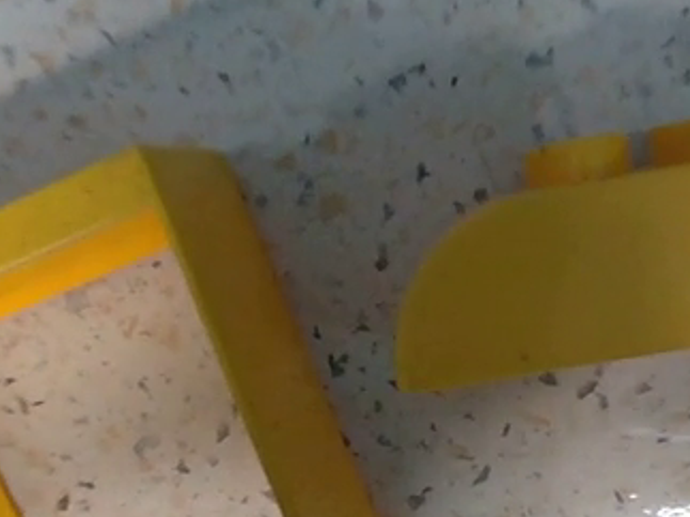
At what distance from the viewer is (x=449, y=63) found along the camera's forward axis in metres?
0.117

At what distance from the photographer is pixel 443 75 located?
0.384 feet

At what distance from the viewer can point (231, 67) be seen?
120 mm

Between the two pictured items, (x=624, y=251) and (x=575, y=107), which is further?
(x=575, y=107)

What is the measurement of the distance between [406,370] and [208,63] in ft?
0.181

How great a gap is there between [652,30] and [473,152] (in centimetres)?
2.8

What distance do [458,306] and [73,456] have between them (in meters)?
0.072

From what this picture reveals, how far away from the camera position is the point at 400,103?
0.118 meters

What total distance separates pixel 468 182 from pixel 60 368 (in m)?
0.067

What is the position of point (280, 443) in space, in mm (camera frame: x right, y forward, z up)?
(-7, 95, -21)

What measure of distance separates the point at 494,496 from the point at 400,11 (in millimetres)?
70

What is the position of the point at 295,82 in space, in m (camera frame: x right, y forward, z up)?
(-0.007, 0.119, 0.024)

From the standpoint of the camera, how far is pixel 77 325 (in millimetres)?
126

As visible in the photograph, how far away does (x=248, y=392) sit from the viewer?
0.091 meters

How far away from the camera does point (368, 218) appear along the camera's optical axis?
0.394 feet

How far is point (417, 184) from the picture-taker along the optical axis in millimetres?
119

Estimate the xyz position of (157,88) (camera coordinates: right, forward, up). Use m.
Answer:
(-0.026, 0.121, 0.023)

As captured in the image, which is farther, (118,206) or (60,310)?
(60,310)

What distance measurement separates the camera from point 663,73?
0.114 meters

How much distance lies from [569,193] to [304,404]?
45 millimetres

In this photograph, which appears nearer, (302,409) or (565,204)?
(565,204)
